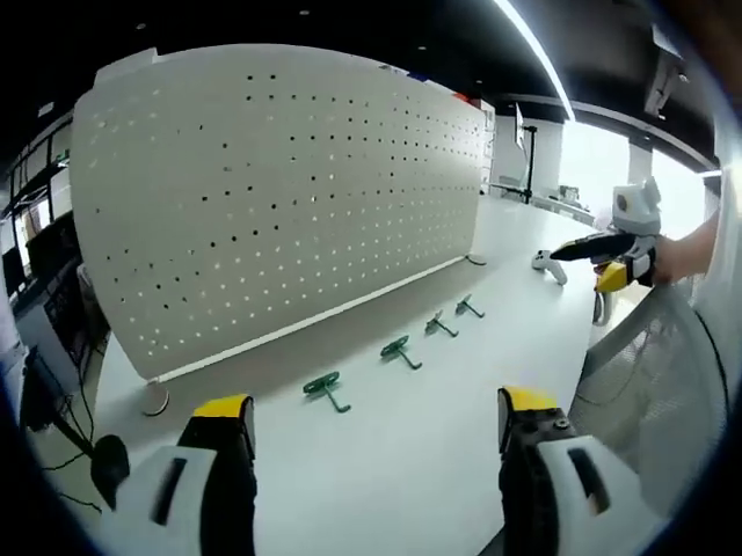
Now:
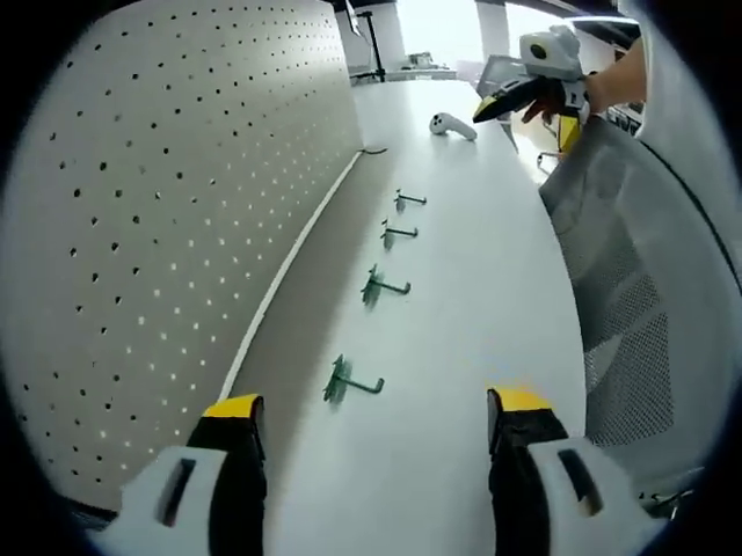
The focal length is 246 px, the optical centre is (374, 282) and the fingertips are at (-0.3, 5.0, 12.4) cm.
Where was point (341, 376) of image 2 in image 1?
[327, 387]
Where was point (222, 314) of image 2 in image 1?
[286, 299]
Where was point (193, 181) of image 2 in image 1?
[321, 207]
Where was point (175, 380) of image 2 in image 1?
[227, 308]
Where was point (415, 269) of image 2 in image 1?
[436, 358]
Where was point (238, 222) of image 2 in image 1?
[335, 252]
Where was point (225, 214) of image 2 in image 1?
[330, 242]
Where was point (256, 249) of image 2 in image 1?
[336, 278]
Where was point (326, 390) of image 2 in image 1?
[309, 386]
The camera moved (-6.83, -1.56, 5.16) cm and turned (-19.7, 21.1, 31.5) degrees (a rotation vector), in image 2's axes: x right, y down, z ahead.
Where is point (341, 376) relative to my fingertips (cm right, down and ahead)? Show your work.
Same point in image 1: (327, 387)
Lens distortion: too large to triangulate
Estimated depth ~ 20.4 cm
Right of the camera ~ -2.9 cm
Down from the camera ~ 8.3 cm
Offset = (right, down, depth) - fingertips = (-2.9, 8.3, 20.4) - (-0.3, 5.0, 12.4) = (-2.6, 3.3, 8.0) cm
Between the fingers? no
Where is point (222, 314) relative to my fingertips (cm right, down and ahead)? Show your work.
Same point in image 1: (286, 299)
Lens distortion: too large to triangulate
Estimated depth ~ 20.5 cm
Right of the camera ~ -14.9 cm
Down from the camera ~ 3.1 cm
Offset = (right, down, depth) - fingertips = (-14.9, 3.1, 20.5) - (-0.3, 5.0, 12.4) = (-14.6, -1.9, 8.1) cm
Between the fingers? no
